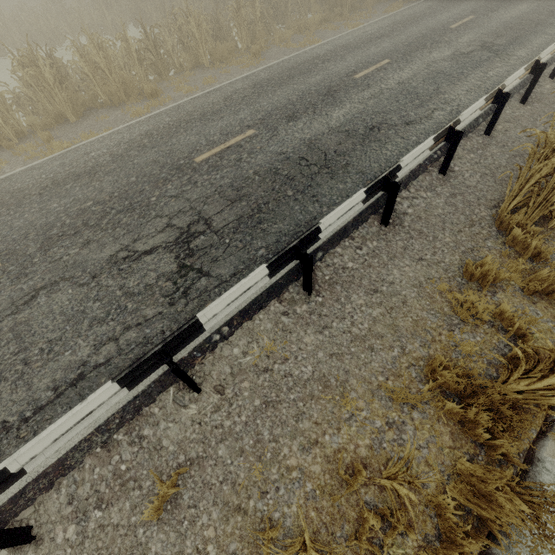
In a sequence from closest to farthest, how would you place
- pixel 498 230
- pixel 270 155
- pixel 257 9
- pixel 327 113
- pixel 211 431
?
1. pixel 211 431
2. pixel 498 230
3. pixel 270 155
4. pixel 327 113
5. pixel 257 9

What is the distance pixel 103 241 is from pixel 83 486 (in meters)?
3.64

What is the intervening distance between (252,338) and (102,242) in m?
3.32

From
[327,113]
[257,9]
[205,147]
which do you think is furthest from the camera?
[257,9]

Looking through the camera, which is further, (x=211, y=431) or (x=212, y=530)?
(x=211, y=431)

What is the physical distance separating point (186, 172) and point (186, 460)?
537 centimetres

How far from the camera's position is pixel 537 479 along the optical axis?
303cm

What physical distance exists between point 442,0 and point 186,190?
1704cm

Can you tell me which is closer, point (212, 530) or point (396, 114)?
point (212, 530)

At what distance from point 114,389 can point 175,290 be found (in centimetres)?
175

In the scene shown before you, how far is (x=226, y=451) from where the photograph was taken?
3.10 meters

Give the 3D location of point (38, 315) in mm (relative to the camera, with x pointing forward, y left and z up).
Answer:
(4121, 3548, -560)

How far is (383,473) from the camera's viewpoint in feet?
9.21

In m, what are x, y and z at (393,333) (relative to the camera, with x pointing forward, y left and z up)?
(3.76, -1.57, -0.76)

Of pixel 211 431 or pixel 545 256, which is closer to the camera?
pixel 211 431

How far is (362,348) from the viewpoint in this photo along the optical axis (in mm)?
3676

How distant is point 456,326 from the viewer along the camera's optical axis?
3746mm

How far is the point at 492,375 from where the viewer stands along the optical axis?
11.0 feet

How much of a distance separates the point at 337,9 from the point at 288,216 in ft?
49.4

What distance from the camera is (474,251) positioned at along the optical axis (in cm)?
448

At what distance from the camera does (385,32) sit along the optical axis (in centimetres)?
1102

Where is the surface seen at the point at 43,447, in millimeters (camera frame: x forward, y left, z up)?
(2521, 2124, -1548)

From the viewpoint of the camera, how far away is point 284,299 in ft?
13.7
